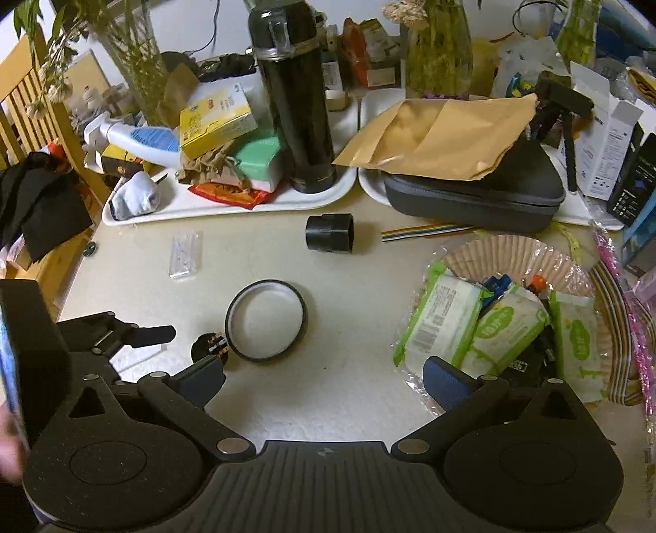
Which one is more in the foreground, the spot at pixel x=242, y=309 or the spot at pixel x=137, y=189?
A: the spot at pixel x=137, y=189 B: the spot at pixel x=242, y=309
B
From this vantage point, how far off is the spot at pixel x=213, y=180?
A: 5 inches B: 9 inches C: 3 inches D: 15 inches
D
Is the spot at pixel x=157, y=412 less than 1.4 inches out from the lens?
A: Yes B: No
B
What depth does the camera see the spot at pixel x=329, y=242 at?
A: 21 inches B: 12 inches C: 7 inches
B
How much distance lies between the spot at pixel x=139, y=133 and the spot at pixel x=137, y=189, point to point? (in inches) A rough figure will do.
4 inches
